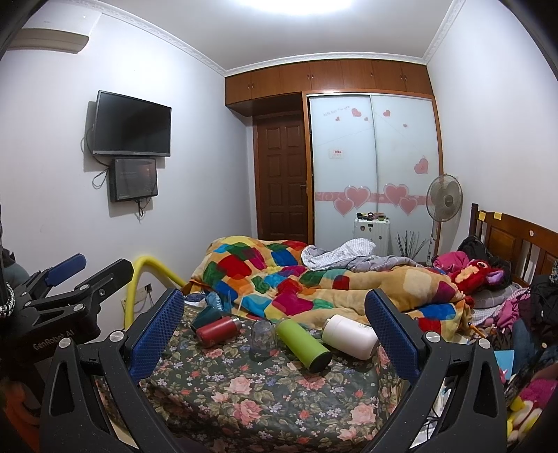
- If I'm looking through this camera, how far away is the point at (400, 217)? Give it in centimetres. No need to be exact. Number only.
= 206
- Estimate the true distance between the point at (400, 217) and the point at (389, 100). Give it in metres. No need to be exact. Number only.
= 1.34
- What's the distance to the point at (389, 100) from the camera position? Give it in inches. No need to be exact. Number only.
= 72
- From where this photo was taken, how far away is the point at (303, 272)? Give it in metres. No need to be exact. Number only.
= 1.13
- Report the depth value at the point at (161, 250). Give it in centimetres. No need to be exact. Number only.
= 163
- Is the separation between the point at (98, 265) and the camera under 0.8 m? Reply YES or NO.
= NO
